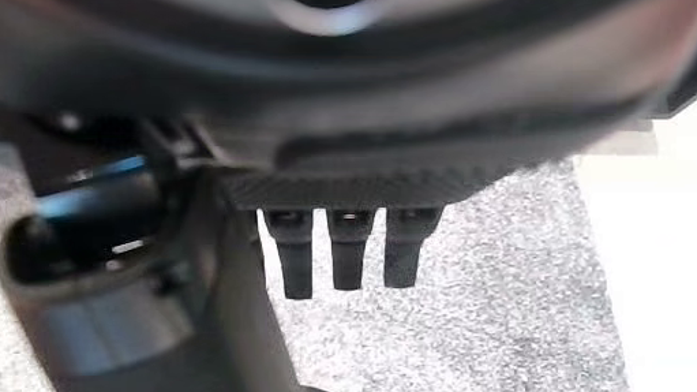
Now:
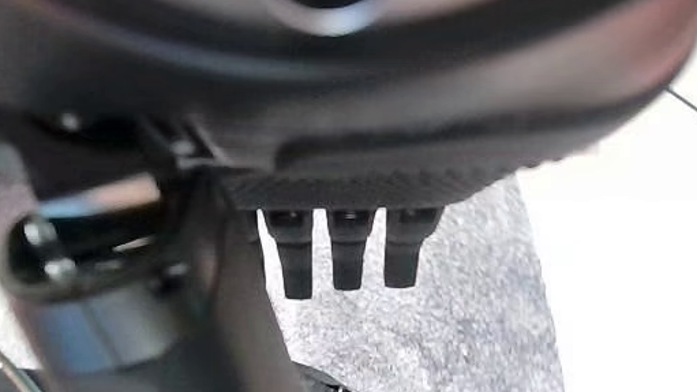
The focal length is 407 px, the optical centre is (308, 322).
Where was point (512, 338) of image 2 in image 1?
[577, 361]
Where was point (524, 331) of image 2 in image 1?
[590, 353]
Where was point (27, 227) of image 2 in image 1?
on the gripper
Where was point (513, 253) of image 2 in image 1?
[575, 260]
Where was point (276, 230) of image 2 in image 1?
on the gripper
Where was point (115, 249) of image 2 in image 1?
on the gripper
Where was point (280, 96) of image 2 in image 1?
on the gripper
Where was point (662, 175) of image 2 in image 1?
out of view
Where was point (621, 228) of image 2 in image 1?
[685, 238]
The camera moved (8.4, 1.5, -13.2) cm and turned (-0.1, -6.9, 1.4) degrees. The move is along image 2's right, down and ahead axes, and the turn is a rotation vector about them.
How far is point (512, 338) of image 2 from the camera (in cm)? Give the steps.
Same point in image 1: (577, 361)
Lens distortion: small
Without the rotation = (577, 361) rotated by (0.1, 6.9, -1.4) degrees = (655, 356)
Disparity in x = 655 − 512 = 143 px
Pixels from centre = 655 − 308 = 347 px
Depth = (focal length × move right − pixels from centre × move ahead) ÷ disparity = (407 × 8.4 − 347 × (-13.2)) ÷ 143 = (3418.8 − (-4580.4)) ÷ 143 = 7999.2 ÷ 143 = 55.9 cm
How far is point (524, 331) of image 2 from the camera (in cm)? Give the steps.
Same point in image 1: (590, 353)
Lens distortion: small
Without the rotation = (590, 353) rotated by (0.1, 6.9, -1.4) degrees = (670, 347)
Disparity in x = 670 − 524 = 146 px
Pixels from centre = 670 − 308 = 362 px
Depth = (focal length × move right − pixels from centre × move ahead) ÷ disparity = (407 × 8.4 − 362 × (-13.2)) ÷ 146 = (3418.8 − (-4778.4)) ÷ 146 = 8197.2 ÷ 146 = 56.1 cm
